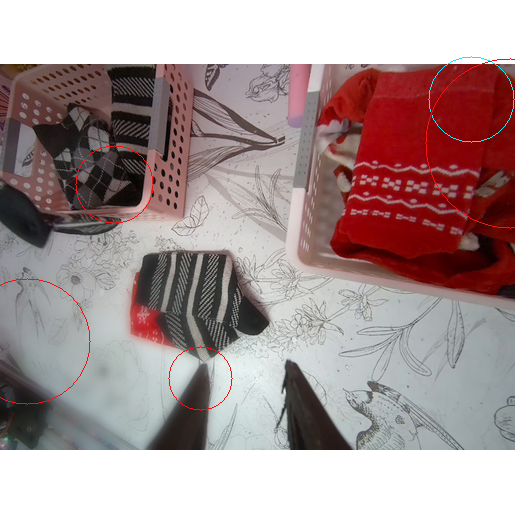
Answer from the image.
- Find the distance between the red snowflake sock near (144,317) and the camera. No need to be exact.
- 0.30 m
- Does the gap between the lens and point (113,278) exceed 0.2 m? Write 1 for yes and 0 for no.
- 1
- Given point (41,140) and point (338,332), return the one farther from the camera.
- point (41,140)
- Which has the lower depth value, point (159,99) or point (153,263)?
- point (159,99)
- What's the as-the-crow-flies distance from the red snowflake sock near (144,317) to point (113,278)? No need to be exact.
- 0.09 m
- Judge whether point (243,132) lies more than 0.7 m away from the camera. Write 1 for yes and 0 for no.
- 0
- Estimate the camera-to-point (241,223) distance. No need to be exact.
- 0.29 m
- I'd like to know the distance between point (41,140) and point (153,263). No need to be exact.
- 0.29 m
